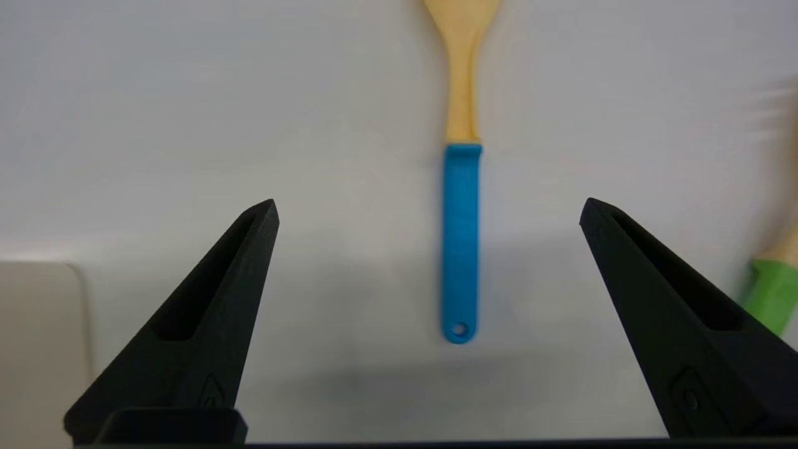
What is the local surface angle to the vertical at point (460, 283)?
85°
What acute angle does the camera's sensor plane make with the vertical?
84°
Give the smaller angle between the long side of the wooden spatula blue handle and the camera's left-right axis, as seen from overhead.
89°
